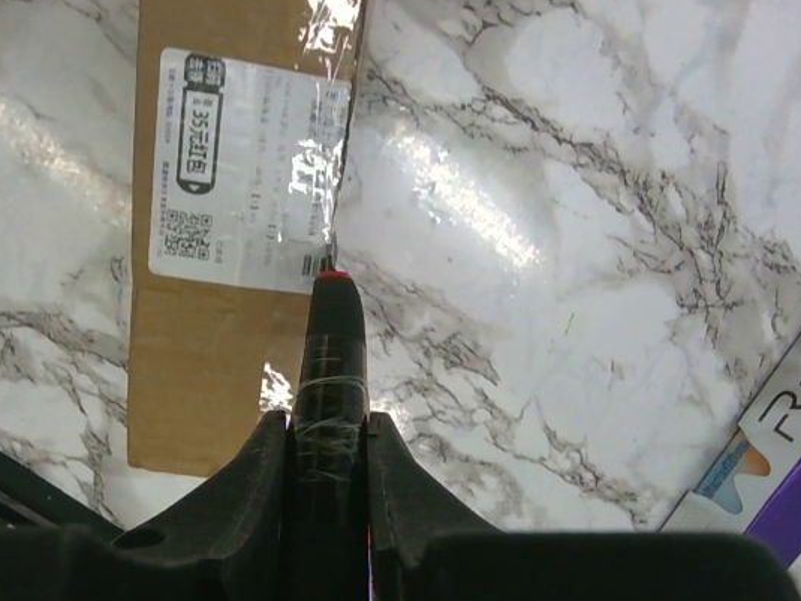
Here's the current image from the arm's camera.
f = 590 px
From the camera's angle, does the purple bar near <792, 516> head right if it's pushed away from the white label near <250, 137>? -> Yes.
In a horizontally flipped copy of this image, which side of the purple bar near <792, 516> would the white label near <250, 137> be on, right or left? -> Right.
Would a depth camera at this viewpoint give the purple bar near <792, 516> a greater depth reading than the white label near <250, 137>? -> Yes.
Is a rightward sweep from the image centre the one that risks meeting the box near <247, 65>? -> No.
